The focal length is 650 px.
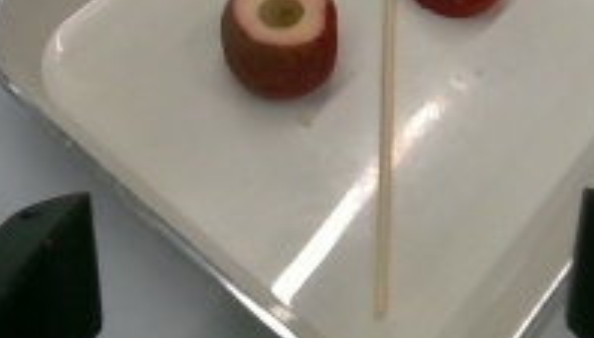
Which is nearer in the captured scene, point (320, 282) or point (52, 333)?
point (52, 333)

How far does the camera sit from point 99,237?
15.3 cm

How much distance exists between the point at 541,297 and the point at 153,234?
0.285 feet

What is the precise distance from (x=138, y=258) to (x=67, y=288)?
6.8 cm

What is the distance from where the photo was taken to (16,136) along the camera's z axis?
166mm

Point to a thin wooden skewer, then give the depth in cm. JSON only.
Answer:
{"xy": [386, 103], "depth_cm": 17.0}

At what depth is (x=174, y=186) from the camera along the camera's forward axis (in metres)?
0.158

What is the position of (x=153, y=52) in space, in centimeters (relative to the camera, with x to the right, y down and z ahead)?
(-3.9, -3.2, 17.7)

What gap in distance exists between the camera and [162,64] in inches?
6.91

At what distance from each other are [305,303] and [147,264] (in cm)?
3.8

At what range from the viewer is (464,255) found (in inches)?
5.98

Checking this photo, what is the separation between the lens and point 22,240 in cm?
7.8

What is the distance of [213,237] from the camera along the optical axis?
15.2 centimetres

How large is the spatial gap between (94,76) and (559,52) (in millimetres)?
126

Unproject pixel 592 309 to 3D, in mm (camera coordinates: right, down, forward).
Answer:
(43, 20, 95)

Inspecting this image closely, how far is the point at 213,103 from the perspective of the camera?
0.170 m

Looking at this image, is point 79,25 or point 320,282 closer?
point 320,282
